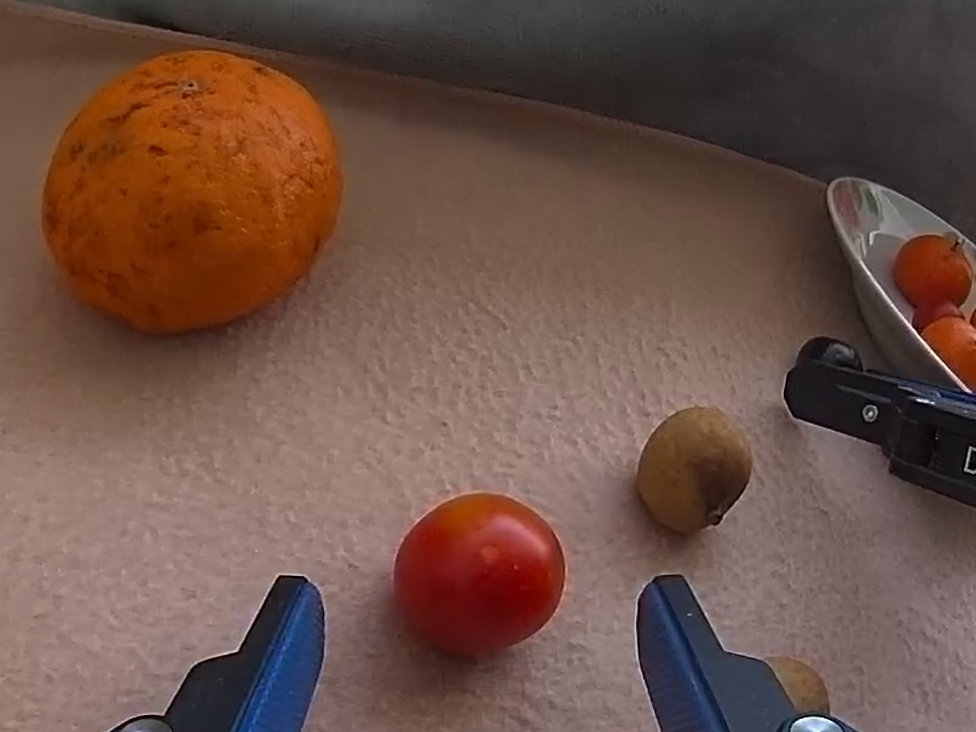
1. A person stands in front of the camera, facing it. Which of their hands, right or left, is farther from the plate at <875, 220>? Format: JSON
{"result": "right"}
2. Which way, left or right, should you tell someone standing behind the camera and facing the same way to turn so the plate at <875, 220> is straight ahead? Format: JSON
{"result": "right"}
